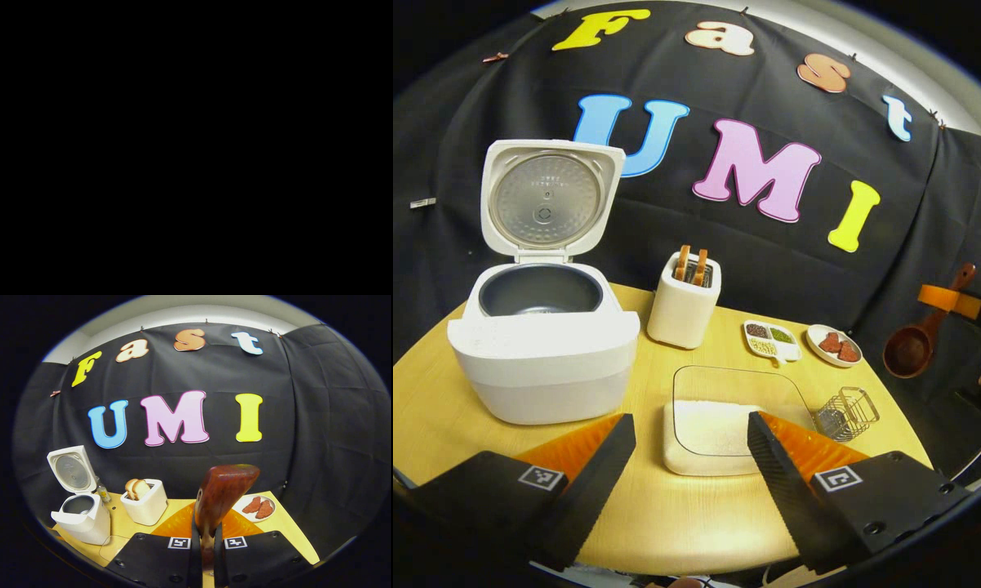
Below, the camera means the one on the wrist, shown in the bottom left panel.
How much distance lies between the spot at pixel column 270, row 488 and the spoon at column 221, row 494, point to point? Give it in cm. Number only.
94.1

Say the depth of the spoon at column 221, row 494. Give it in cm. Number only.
6.8

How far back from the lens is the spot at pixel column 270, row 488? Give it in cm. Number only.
77.1

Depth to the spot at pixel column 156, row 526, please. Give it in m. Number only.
0.429

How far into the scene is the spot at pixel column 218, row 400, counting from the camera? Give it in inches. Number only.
26.6

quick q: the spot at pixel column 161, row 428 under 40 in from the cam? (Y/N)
Y.

